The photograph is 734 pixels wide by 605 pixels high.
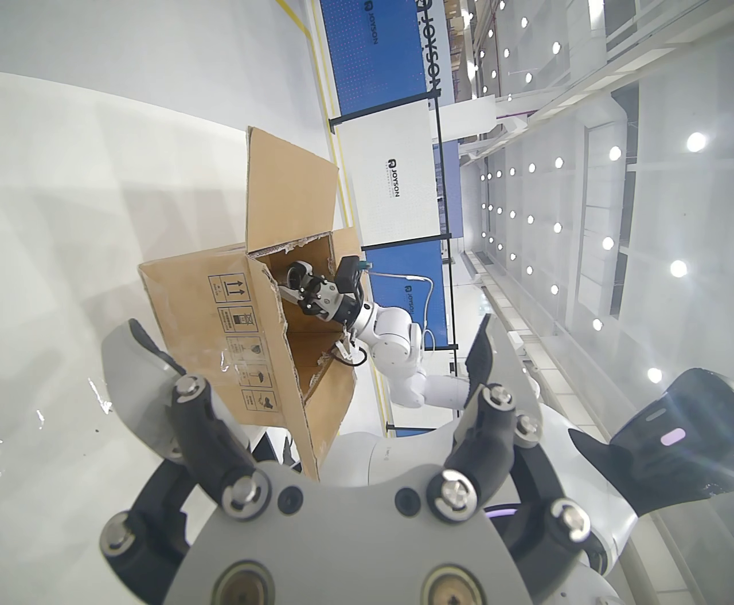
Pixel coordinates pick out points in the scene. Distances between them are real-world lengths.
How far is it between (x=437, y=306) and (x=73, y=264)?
342.4cm

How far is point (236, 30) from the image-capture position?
150.0cm

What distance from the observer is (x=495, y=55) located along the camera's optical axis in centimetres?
553.1

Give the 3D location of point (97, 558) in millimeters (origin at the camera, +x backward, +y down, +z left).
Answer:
(-250, 263, 265)

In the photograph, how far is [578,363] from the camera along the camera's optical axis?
5.189 meters

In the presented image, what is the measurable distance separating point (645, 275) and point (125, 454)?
19.983 ft

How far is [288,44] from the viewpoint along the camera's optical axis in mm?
2111

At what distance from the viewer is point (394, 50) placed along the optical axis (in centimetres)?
250.5

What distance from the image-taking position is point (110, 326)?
0.978ft

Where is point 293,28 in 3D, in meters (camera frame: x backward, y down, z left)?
(-2.234, -2.432, 0.493)

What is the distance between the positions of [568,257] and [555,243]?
45.7 centimetres

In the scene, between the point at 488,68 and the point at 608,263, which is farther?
the point at 488,68

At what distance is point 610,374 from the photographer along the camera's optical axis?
4.594 m

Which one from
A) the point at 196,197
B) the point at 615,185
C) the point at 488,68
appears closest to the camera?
the point at 196,197

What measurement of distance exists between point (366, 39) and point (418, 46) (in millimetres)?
520

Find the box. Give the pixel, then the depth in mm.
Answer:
(229, 320), 322 mm

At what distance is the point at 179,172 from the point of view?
397 millimetres

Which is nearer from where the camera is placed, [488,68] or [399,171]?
[399,171]
